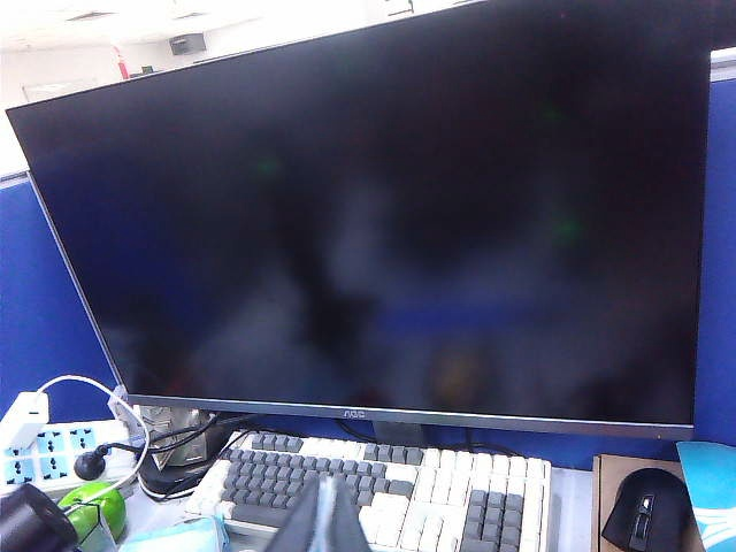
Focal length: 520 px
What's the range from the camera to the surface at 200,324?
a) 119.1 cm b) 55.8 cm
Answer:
b
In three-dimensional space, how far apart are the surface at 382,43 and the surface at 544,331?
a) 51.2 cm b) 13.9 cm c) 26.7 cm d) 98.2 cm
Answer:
c
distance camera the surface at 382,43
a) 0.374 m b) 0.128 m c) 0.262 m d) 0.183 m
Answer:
a
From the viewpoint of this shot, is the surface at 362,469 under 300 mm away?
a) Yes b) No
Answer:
b
